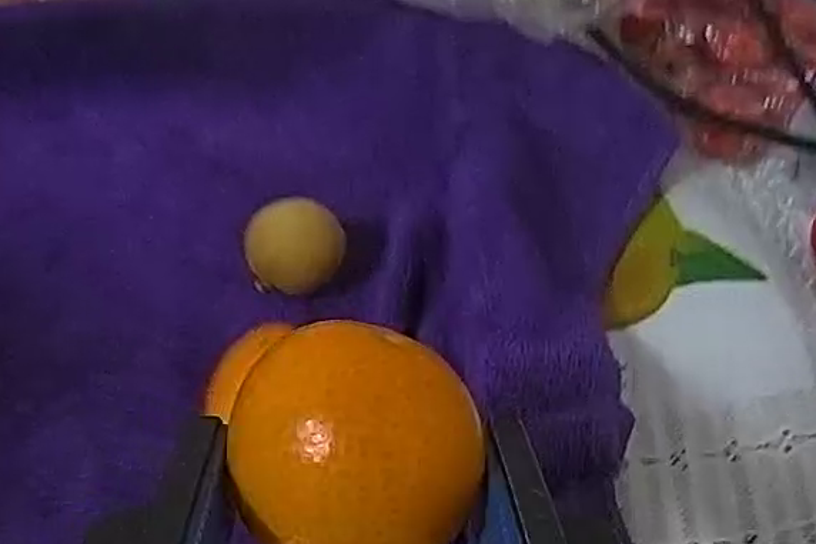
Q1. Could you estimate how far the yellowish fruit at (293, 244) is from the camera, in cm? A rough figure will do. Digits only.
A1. 22

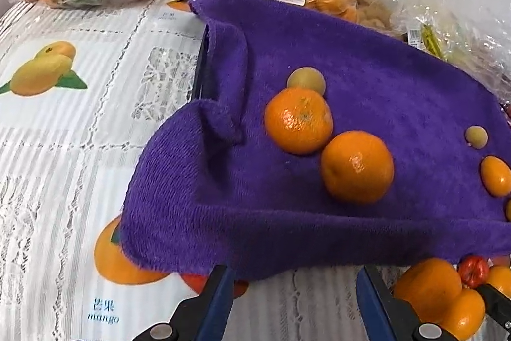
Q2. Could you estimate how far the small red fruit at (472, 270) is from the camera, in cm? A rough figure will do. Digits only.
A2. 19

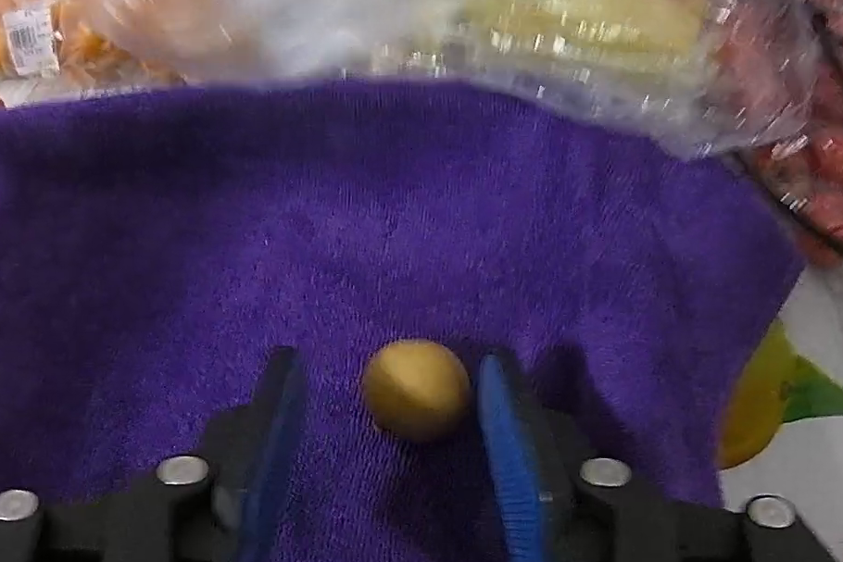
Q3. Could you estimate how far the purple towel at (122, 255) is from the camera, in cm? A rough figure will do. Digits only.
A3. 18

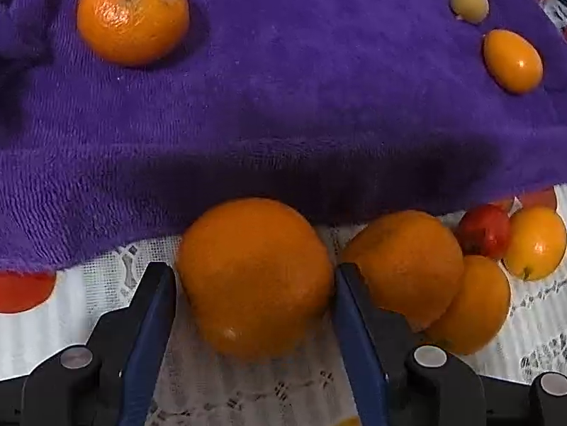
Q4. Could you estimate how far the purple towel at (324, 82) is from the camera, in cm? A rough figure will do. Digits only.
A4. 18

